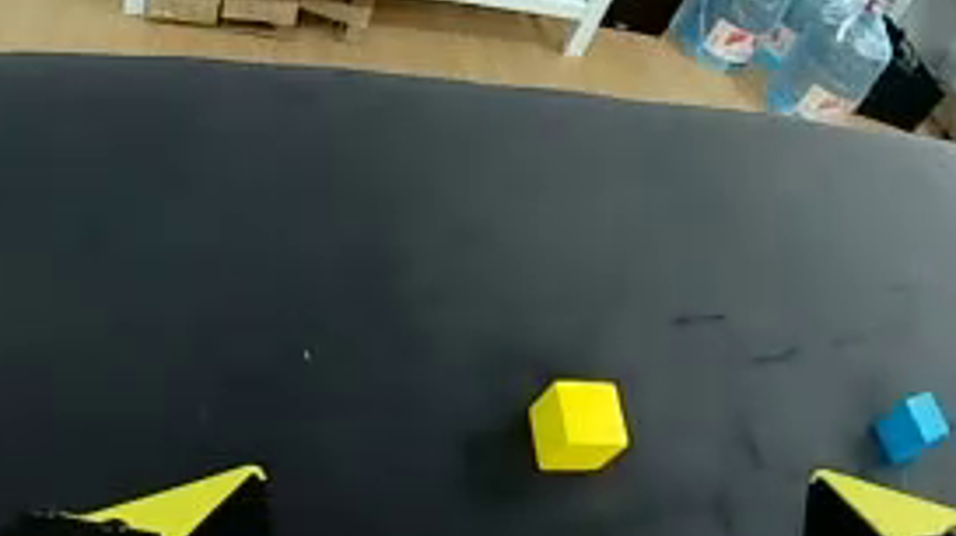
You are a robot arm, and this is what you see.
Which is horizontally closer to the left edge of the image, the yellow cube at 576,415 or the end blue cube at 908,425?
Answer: the yellow cube
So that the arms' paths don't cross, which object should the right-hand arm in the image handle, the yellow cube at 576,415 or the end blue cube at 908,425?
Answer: the end blue cube
